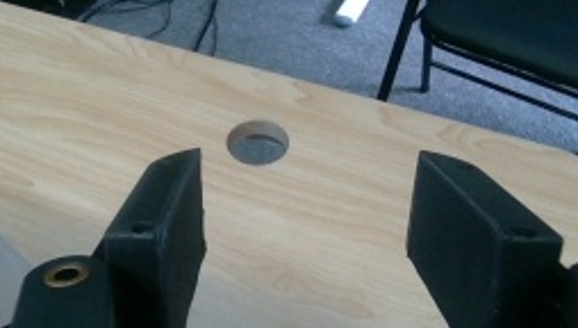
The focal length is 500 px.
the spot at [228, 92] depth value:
43.3 cm.
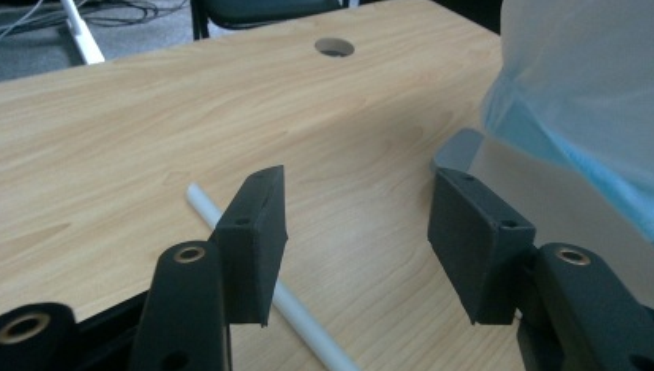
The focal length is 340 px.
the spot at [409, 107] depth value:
35.8 cm.
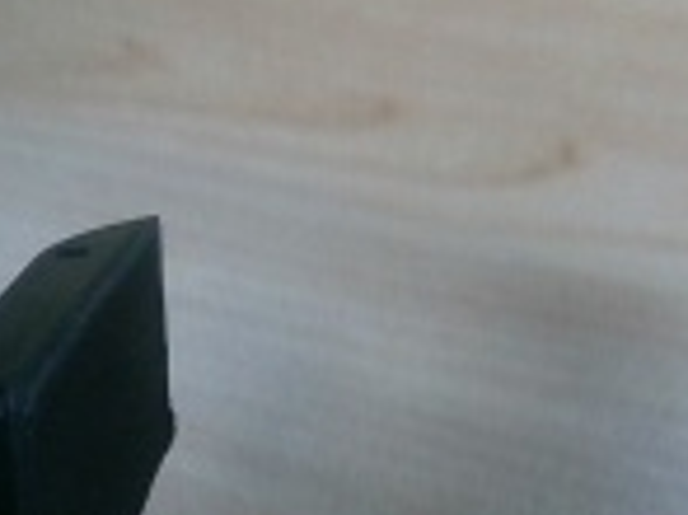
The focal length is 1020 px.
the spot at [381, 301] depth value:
16.6 cm.
